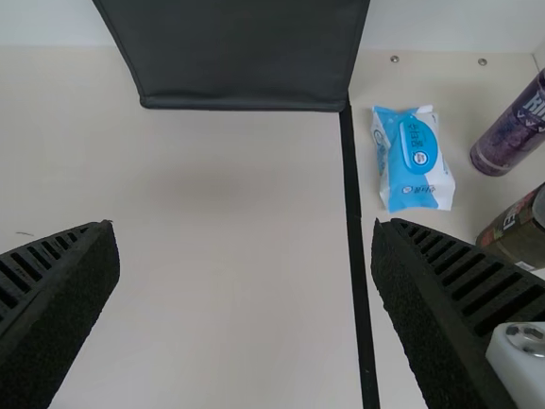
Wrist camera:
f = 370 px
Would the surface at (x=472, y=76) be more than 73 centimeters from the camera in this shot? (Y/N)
N
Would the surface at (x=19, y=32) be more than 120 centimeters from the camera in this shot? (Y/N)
N
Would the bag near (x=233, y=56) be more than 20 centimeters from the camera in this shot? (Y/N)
Y
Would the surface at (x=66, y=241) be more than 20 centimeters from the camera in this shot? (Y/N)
N
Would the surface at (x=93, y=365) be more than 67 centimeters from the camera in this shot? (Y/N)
N
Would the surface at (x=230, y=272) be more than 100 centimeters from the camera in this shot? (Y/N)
N
